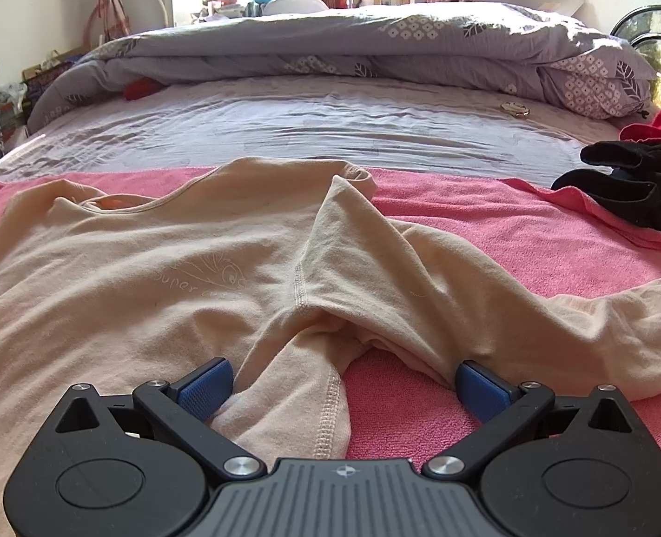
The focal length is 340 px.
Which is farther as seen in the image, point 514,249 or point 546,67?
point 546,67

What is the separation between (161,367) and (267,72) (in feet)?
2.725

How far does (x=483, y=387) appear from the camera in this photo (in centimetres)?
10.1

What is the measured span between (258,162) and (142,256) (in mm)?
110

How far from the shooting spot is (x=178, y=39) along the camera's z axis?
2.305ft

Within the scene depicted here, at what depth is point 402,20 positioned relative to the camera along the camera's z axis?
65.2 cm

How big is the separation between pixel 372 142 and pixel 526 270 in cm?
25.3

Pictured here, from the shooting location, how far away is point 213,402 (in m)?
0.110

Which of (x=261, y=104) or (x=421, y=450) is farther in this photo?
(x=261, y=104)

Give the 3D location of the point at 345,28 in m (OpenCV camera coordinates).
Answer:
(0.028, -0.561, 0.673)

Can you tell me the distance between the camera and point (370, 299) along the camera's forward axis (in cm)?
14.3

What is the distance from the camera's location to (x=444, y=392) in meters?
0.135

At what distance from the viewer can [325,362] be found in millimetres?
130

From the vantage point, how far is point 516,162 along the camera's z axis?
15.05 inches

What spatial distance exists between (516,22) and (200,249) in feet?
3.083

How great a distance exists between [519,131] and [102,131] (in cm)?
72.7

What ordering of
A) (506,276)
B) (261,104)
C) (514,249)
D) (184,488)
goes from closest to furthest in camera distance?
(184,488) → (506,276) → (514,249) → (261,104)

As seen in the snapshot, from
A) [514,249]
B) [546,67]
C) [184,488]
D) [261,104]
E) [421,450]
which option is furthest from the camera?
[546,67]

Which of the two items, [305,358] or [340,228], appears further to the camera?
[340,228]

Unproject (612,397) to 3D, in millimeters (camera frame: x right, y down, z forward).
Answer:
(74, 33, 65)

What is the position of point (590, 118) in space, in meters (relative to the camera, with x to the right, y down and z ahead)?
(0.679, -0.408, 0.667)

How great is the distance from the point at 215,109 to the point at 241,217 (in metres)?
0.422

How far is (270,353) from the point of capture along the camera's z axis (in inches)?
5.45
